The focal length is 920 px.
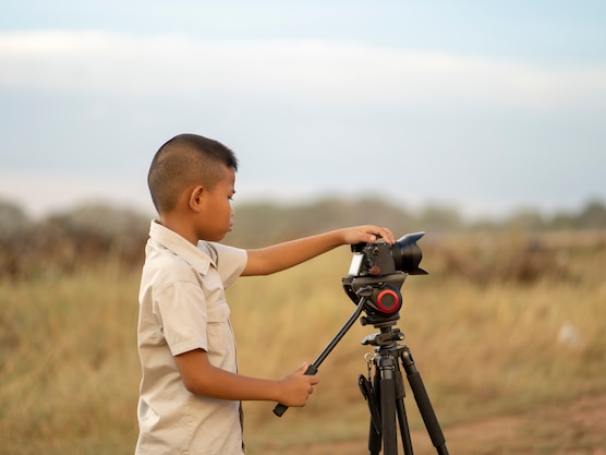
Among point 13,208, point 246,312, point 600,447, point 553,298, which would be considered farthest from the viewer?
point 13,208

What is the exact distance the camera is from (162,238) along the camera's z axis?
2890mm

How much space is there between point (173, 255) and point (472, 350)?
20.1 feet

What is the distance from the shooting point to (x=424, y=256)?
13495 millimetres

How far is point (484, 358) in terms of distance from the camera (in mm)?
8518

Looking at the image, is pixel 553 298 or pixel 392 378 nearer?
pixel 392 378

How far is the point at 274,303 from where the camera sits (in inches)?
349

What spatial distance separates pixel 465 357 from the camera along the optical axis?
27.5 feet

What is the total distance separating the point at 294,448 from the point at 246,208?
2348cm

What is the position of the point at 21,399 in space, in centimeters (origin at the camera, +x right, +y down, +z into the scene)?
(-188, 115, 615)

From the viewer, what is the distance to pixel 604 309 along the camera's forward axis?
963cm

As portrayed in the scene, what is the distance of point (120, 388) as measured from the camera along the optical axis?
258 inches

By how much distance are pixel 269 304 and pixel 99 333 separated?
1801 millimetres

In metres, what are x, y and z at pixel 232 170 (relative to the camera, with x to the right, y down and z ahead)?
(-0.23, -0.18, 2.95)

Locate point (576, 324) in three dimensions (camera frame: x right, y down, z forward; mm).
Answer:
(2710, 963, 9165)

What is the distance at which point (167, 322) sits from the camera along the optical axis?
8.90 ft

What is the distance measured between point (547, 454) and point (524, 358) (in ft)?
10.7

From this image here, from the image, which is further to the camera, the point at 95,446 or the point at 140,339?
the point at 95,446

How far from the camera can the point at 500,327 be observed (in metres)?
8.99

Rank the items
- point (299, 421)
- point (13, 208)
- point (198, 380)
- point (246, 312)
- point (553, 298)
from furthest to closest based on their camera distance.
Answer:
point (13, 208) → point (553, 298) → point (246, 312) → point (299, 421) → point (198, 380)

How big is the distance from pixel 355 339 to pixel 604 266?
218 inches

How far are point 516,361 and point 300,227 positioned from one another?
625 cm

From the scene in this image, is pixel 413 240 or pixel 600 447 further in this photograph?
pixel 600 447
